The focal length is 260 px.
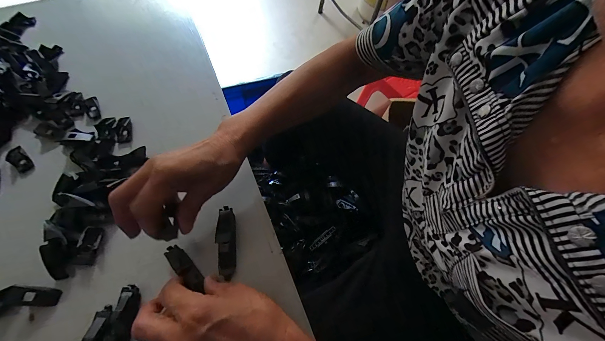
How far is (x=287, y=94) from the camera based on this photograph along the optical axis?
30.3cm

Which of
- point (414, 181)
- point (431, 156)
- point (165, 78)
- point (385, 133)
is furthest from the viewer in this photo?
point (385, 133)

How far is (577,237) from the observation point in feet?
0.476

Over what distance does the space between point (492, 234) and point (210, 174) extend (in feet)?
0.842

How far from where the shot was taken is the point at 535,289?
17.7 centimetres

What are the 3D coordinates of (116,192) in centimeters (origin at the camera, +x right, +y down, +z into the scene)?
(-17.3, 2.0, 23.7)

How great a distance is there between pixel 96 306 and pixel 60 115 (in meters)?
0.282

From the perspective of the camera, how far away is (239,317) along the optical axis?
0.709ft

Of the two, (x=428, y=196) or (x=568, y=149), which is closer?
(x=568, y=149)

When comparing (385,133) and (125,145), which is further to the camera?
(385,133)

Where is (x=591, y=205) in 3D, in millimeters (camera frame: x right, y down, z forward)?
(162, 20, 143)

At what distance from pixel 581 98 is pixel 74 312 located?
462 mm

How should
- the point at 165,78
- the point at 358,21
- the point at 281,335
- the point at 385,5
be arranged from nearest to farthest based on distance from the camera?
the point at 281,335 < the point at 165,78 < the point at 385,5 < the point at 358,21

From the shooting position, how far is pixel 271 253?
30.2cm

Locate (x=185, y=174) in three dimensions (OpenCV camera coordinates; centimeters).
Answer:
(-11.0, 0.3, 24.0)

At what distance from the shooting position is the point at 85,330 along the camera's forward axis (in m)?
0.261

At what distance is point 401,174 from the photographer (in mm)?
571

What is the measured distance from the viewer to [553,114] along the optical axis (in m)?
0.167

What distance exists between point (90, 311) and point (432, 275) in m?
0.425

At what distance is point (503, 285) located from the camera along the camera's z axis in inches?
7.84

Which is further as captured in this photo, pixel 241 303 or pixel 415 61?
pixel 415 61

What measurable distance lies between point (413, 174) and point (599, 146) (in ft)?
0.636

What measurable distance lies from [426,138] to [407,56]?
93 millimetres
